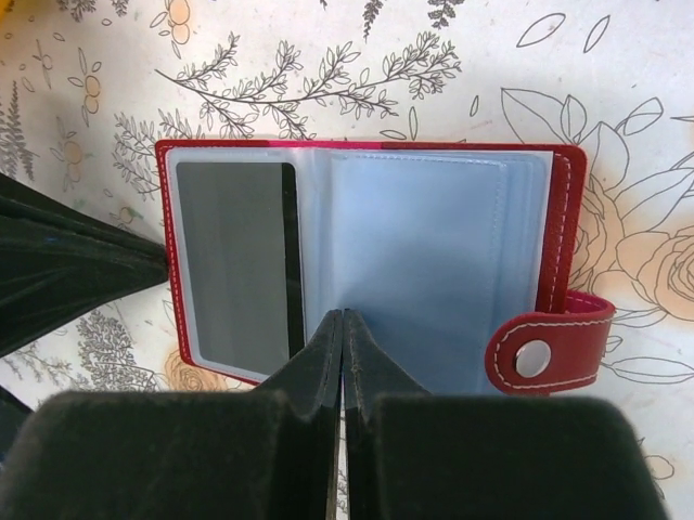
Is it the case that pixel (606, 102) is closer to the camera than pixel (196, 166)? (yes/no)
Yes.
what is distance between pixel (569, 168) and pixel (196, 166)
Use centimeters. Leave out the unit.
12.6
Report the depth difference of pixel (89, 270) with respect to pixel (569, 168). Use centimeters. Leave out the unit.
5.6
How far is pixel (450, 350) from me, looking through this camera (centimeters)? Leave out the unit.
13.5
Depth reading at pixel (43, 99) (centimeters)? Leave out the unit.
20.5
How far does pixel (286, 185) lie from the point of view of this shot (centimeters)? Leave out the unit.
14.7
